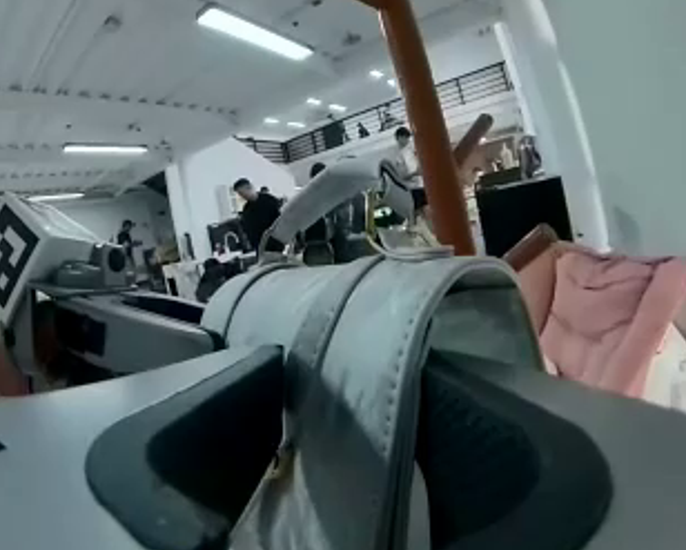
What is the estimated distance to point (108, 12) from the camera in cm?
160.9

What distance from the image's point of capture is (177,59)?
2540 millimetres

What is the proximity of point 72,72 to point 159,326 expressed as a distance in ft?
11.921

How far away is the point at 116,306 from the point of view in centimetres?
18.5

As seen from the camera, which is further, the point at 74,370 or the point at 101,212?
the point at 101,212

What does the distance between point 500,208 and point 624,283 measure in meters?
0.805

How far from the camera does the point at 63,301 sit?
6.61 inches

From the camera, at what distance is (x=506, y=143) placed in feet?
11.736

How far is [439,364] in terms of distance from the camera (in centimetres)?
9.2

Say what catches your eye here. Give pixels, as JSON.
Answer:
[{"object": "backpack", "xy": [377, 352]}]

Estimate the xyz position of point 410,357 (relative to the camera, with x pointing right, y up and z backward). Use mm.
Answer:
(19, -23, -95)

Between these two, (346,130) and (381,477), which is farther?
(346,130)

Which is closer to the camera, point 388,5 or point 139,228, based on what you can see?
point 388,5

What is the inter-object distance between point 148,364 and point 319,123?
4.379 m

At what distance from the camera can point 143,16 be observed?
1802 millimetres

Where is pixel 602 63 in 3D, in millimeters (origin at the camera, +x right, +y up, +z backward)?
(1056, 770, -945)

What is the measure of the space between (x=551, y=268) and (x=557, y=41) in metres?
1.647

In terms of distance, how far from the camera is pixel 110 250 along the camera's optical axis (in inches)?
8.87
